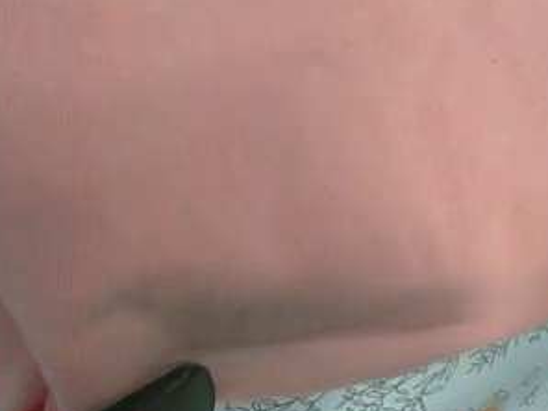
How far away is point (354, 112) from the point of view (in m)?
0.126

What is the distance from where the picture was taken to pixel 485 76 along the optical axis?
0.454 feet

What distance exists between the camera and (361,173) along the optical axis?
0.427 ft

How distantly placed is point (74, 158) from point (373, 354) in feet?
0.255

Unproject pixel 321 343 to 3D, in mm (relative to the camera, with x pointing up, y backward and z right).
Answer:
(-28, -147, 10)

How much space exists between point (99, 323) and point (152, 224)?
0.018 metres

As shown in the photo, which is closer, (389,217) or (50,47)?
(50,47)

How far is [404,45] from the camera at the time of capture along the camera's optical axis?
127 mm

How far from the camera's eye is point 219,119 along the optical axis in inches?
4.58

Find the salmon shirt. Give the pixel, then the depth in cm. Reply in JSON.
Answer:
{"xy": [361, 84], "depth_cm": 12.5}

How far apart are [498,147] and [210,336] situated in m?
0.068

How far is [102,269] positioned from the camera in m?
0.117

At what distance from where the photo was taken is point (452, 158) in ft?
0.456

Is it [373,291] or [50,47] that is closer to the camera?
[50,47]

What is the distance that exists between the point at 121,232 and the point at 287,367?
0.051 metres

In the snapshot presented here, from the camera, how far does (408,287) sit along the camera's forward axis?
14.4 cm

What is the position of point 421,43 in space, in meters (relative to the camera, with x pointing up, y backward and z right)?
(0.028, -0.129, 0.026)

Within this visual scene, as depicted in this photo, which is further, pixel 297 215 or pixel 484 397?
pixel 484 397
